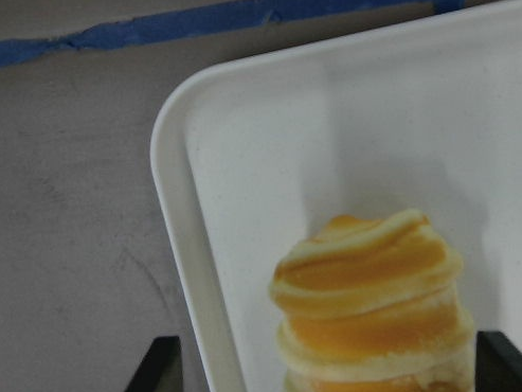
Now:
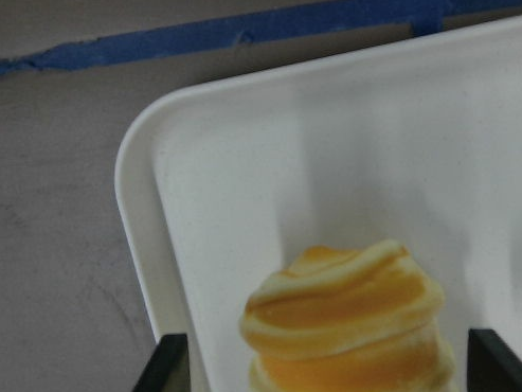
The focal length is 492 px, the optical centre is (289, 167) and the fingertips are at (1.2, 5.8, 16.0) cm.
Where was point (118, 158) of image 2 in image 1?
[153, 133]
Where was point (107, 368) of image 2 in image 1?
[139, 335]
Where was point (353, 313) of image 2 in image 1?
[377, 275]
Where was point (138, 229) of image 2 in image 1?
[171, 201]
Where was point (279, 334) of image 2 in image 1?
[306, 295]
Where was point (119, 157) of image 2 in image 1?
[154, 132]
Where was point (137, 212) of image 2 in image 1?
[170, 185]
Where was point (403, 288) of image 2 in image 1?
[425, 253]
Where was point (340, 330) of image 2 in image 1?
[365, 292]
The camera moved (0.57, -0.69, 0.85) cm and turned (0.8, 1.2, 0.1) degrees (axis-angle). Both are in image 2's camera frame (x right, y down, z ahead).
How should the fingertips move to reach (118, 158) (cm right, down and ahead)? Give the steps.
Same point in image 1: (153, 133)
Lens distortion: small
Without the rotation = (153, 133) rotated by (-0.8, -1.2, -0.1) degrees = (142, 140)
Shift in x = 142 - 118 = 24 px
Pixels from centre = 142 - 289 = -147 px
Depth = (focal length * move right - pixels from centre * move ahead) / shift = (492 * 0.57 - (-147) * 0.85) / 24 = (280.44 - (-124.95)) / 24 = 405.39 / 24 = 16.9 cm
Right of the camera = (x - centre x) * depth / focal length = (118 - 289) * 16.9 / 492 = -5.9 cm
Down from the camera = (y - centre y) * depth / focal length = (158 - 167) * 16.9 / 492 = -0.3 cm
Offset = (right, down, depth) - fingertips = (-5.9, -0.3, 16.9) - (1.2, 5.8, 16.0) = (-7.1, -6.1, 0.9) cm
If I closed now, would that point be between the fingertips? no
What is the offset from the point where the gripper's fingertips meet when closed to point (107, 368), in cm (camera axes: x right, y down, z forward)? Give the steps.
Same point in image 1: (139, 335)
Lens distortion: small
Without the rotation = (139, 335) rotated by (-0.8, -1.2, -0.1) degrees = (127, 344)
Shift in y = 344 - 368 = -24 px
Pixels from centre = 344 - 167 = 177 px
Depth = (focal length * move down - pixels from centre * move ahead) / shift = (492 * (-0.69) - 177 * 0.85) / (-24) = (-339.48 - 150.45) / (-24) = -489.93 / (-24) = 20.4 cm
Right of the camera = (x - centre x) * depth / focal length = (107 - 289) * 20.4 / 492 = -7.5 cm
Down from the camera = (y - centre y) * depth / focal length = (368 - 167) * 20.4 / 492 = 8.3 cm
Offset = (right, down, depth) - fingertips = (-7.5, 8.3, 20.4) - (1.2, 5.8, 16.0) = (-8.7, 2.5, 4.4) cm
If I closed now, would that point be between the fingertips? no
